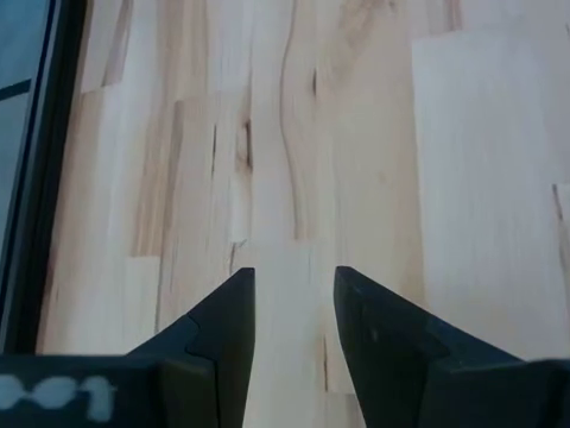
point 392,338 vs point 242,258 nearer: point 392,338
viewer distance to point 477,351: 0.063 metres
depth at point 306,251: 0.172 metres
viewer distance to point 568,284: 0.133 metres
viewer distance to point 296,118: 0.189 metres
